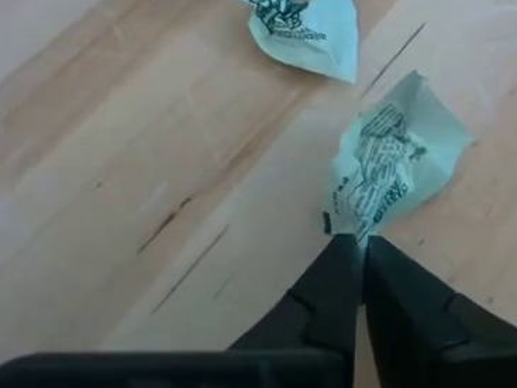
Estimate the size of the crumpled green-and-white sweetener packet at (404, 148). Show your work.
Physical span ≈ 4.4 cm
Edge pixels: (322, 218), (449, 110)
Span in pixels = √((449 - 322)² + (218 - 110)²) = 167 px
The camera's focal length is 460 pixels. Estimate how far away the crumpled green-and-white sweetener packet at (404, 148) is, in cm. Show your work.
Distance from the camera = focal length · physical span / span in pixels = 460 · 4.4 / 167 = 12.1 cm
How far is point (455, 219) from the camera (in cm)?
11.7
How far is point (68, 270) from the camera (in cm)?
10.3
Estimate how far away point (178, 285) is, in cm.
10.4
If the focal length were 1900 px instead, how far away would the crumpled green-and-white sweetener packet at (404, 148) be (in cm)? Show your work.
Distance from the camera = focal length · physical span / span in pixels = 1900 · 4.4 / 167 = 50.1 cm
